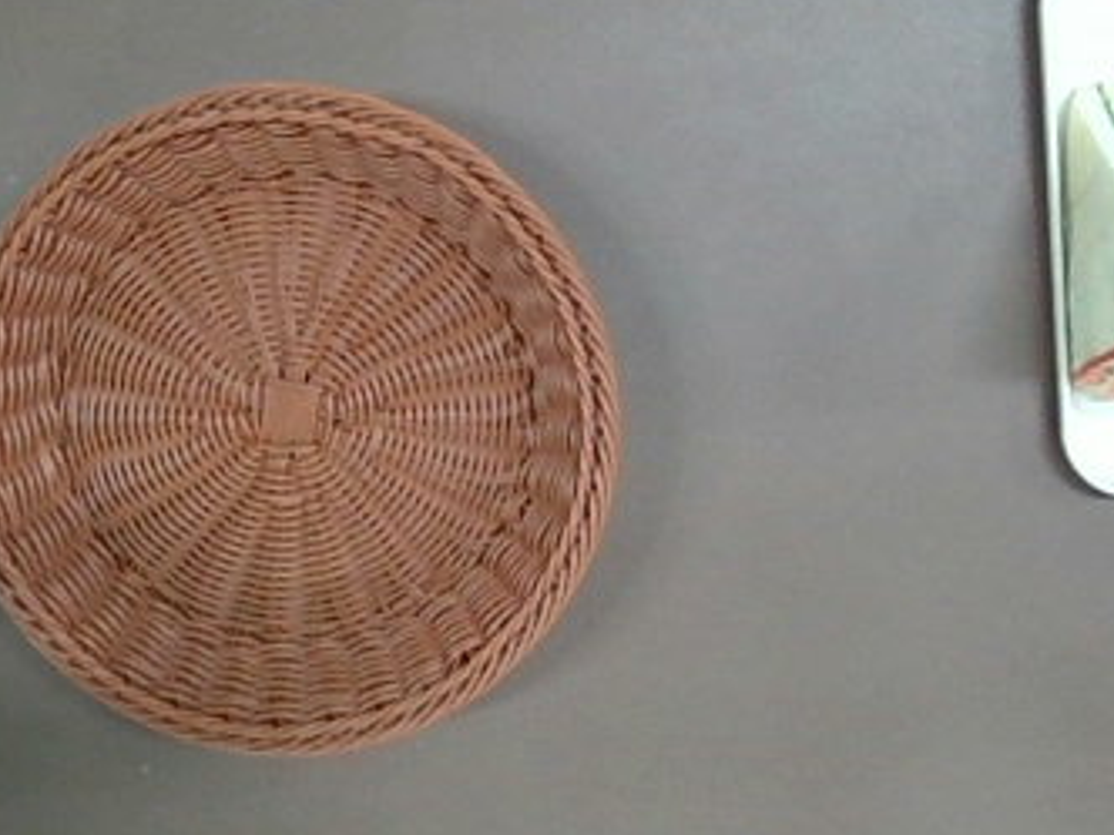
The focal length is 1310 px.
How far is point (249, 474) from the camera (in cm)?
60.5
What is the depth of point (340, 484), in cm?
60.6
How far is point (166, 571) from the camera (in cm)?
60.7
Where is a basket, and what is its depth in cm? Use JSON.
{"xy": [280, 404], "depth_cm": 60.1}
